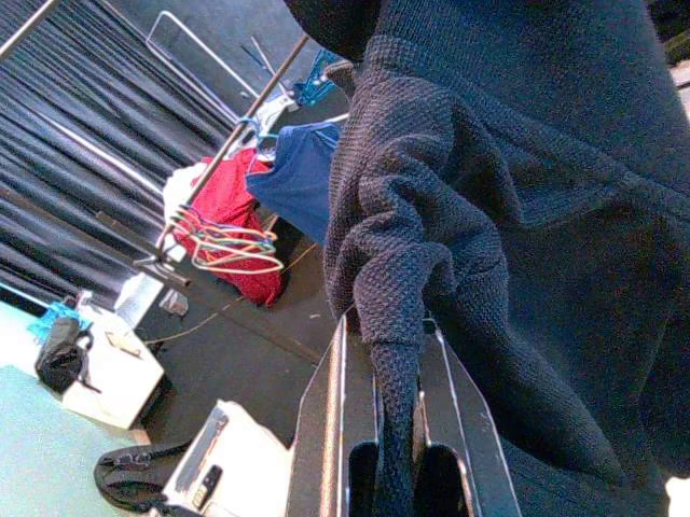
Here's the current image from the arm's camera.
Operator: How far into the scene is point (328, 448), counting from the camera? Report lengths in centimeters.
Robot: 6.3 centimeters
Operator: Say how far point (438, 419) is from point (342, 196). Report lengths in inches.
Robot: 2.1 inches
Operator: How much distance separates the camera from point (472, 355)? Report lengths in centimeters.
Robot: 9.8 centimeters
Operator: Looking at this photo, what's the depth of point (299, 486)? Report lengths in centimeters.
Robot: 6.1 centimeters
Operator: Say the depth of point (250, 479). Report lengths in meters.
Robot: 0.980 meters
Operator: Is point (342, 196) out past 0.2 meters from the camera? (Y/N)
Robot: N
